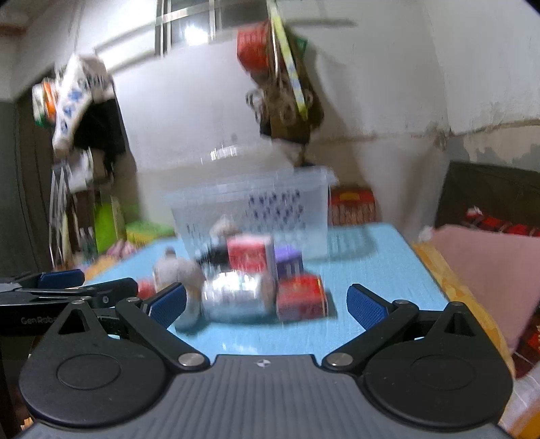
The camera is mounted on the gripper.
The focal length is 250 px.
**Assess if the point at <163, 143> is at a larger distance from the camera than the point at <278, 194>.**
yes

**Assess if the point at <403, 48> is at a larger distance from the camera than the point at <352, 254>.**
yes

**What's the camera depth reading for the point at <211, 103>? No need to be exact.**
45 inches or so.

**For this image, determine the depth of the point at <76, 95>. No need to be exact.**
Depth: 31 inches.

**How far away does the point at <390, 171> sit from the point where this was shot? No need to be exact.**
Looks like 45 inches.

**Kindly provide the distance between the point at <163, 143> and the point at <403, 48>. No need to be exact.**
Around 54 inches, point to point.

